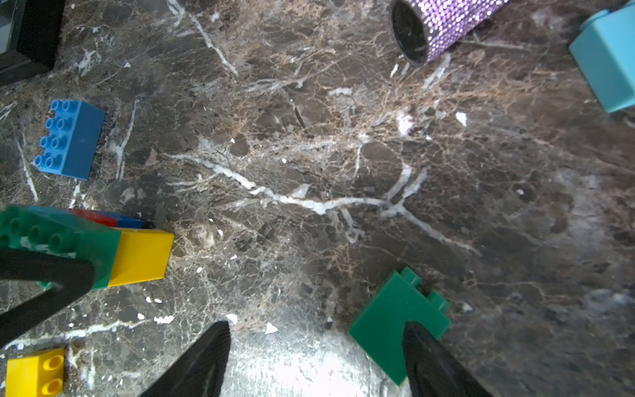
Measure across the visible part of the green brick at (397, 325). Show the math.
Physical size ~ 3.9 cm
Endpoints: (370, 357), (424, 296)
Size in the image = sqrt((424 - 370)**2 + (357 - 296)**2) = 81 px
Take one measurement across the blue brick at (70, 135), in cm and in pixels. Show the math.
Physical size ~ 6.2 cm
Endpoints: (59, 174), (80, 101)
Size in the image = sqrt((80 - 59)**2 + (174 - 101)**2) = 76 px
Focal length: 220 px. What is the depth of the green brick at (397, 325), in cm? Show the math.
Depth = focal length * physical size / size in the image = 220 * 3.9 / 81 = 10.6 cm
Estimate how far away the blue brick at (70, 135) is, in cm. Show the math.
Depth = focal length * physical size / size in the image = 220 * 6.2 / 76 = 17.9 cm
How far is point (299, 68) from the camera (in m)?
0.163
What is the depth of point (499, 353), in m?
0.109
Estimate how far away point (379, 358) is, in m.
0.109
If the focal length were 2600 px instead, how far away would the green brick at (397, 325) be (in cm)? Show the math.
Depth = focal length * physical size / size in the image = 2600 * 3.9 / 81 = 125.2 cm
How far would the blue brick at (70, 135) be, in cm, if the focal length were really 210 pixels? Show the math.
Depth = focal length * physical size / size in the image = 210 * 6.2 / 76 = 17.1 cm
